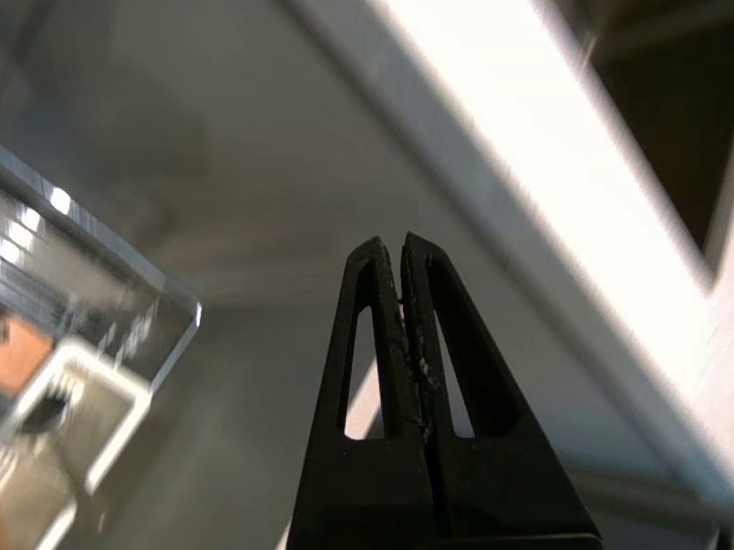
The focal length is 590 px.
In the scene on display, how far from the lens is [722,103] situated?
0.543m

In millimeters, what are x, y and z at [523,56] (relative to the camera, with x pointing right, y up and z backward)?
(88, 124, -338)

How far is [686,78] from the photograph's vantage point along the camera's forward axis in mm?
591

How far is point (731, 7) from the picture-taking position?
24.19 inches

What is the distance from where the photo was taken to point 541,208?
0.340m

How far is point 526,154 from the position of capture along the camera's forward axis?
13.17 inches

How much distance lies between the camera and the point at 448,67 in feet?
0.979

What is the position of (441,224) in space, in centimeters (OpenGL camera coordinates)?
(5.0, 3.5, -40.6)

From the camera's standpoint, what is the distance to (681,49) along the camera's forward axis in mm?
621

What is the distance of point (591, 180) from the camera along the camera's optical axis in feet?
1.221

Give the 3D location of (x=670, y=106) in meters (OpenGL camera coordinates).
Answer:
(0.294, 0.164, -0.580)

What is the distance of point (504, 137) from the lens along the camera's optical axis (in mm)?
323
